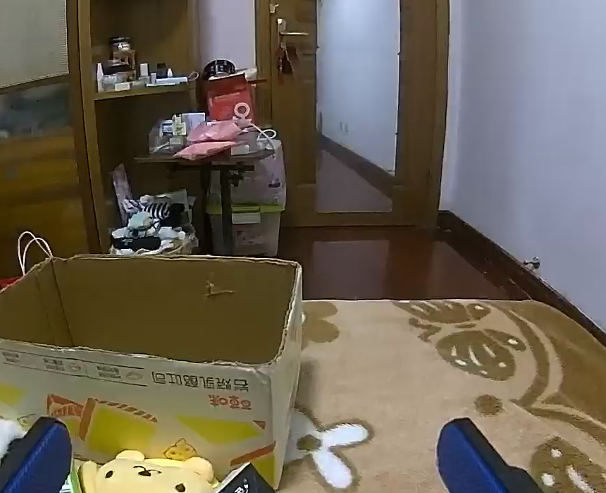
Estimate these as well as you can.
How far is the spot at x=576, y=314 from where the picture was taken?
approx. 1238 millimeters
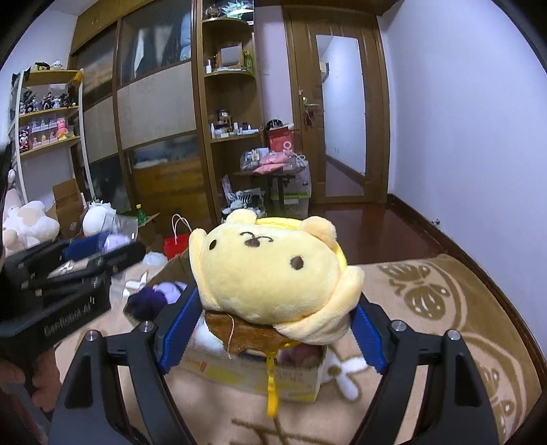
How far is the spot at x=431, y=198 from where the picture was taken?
approx. 1233 millimeters
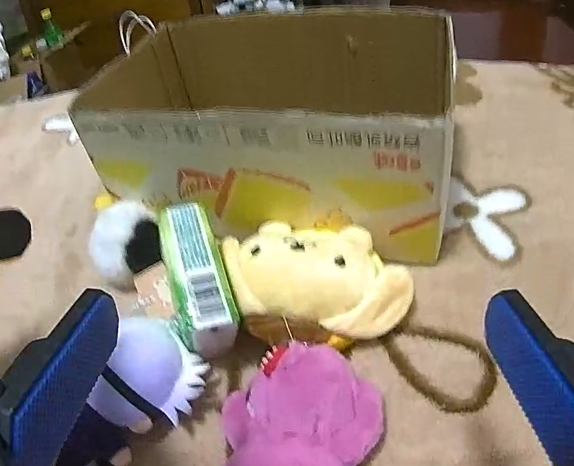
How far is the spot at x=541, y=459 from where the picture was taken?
approx. 170 millimeters
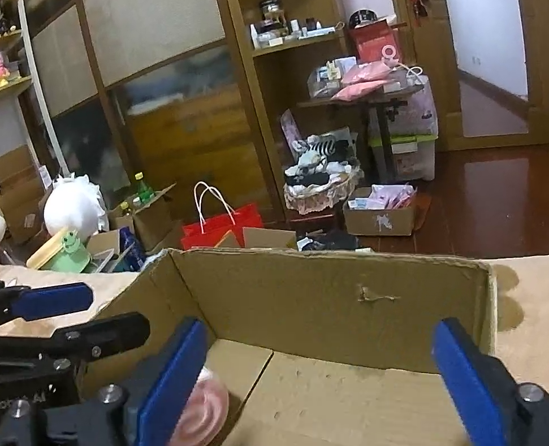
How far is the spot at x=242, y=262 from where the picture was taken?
approx. 246 millimeters
